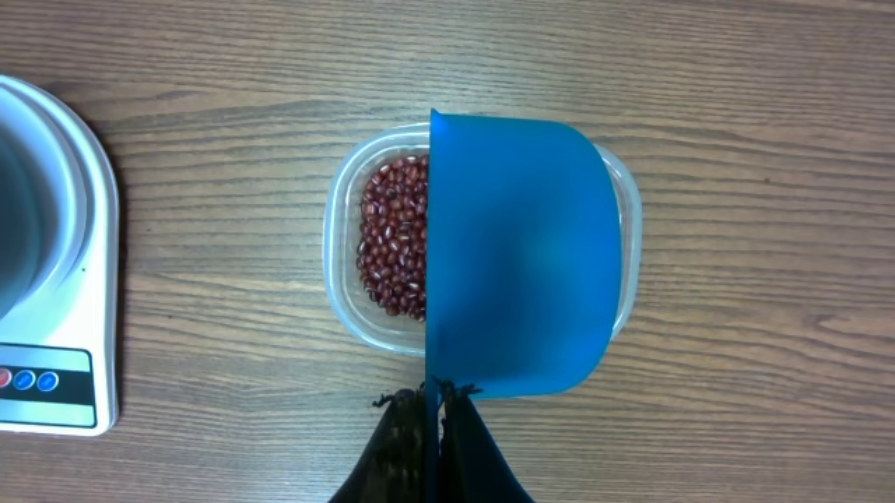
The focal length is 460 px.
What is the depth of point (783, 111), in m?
0.30
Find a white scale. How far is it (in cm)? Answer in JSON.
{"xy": [58, 326], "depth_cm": 27.8}
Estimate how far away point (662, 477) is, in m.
0.32
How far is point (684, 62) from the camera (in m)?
0.29
